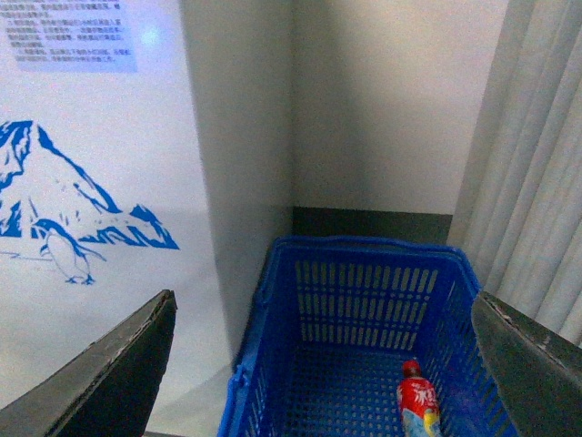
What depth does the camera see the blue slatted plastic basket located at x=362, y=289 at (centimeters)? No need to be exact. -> Approximately 67 cm.
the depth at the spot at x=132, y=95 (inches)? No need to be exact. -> I'd say 10 in.
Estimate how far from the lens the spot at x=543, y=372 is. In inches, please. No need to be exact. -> Around 3 in.
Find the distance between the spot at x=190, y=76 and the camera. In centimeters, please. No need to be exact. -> Roughly 25 cm from the viewpoint.
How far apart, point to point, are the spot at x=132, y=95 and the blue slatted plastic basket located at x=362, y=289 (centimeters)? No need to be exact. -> Around 53 cm.
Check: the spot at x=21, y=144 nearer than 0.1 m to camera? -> no
